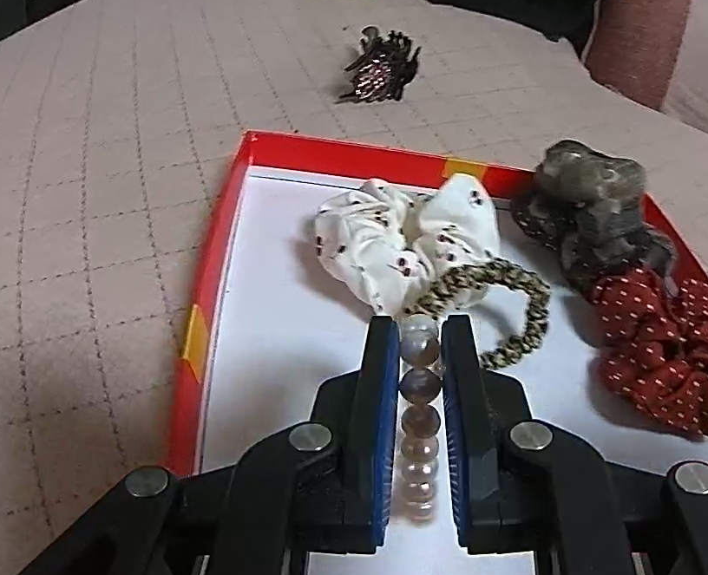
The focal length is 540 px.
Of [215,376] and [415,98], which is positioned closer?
[215,376]

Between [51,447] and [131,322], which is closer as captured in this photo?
[51,447]

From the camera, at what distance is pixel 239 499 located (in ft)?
0.239

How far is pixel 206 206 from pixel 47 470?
161 millimetres

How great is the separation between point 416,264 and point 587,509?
0.517 ft

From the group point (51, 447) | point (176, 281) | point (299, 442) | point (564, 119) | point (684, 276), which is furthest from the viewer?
point (564, 119)

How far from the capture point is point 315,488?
0.264 feet

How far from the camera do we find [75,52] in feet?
1.220

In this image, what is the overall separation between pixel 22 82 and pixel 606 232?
41.0cm

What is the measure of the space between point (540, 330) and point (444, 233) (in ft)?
0.200

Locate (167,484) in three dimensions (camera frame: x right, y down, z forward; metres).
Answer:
(-0.029, 0.031, 0.076)

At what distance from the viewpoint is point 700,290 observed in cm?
23.8

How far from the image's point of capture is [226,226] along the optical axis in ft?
0.786

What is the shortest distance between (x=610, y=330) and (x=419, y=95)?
0.263m

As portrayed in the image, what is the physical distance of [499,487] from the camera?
0.246 ft

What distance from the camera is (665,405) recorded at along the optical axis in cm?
19.8

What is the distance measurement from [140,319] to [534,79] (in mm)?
442

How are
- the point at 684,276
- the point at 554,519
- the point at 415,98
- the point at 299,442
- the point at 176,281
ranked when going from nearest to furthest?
1. the point at 554,519
2. the point at 299,442
3. the point at 176,281
4. the point at 684,276
5. the point at 415,98

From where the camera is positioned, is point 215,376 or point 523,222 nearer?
point 215,376

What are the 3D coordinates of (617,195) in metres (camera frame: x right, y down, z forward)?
(0.124, -0.041, 0.228)

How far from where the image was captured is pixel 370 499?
7.8 centimetres

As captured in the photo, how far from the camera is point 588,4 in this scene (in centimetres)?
56.5

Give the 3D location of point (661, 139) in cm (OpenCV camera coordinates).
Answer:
(32.0, -14.7, 47.5)
